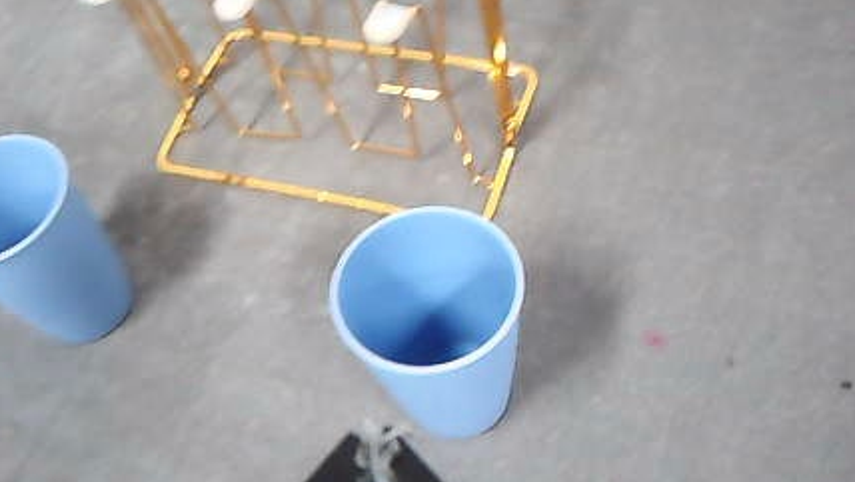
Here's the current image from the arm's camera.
Would the gripper have to move left or right to meet the blue cup at (x=2, y=221)? -> left
How far forward along the tool axis does the blue cup at (x=2, y=221) sit relative to the gripper's fingertips (centimetres)? -> approximately 37.6 centimetres
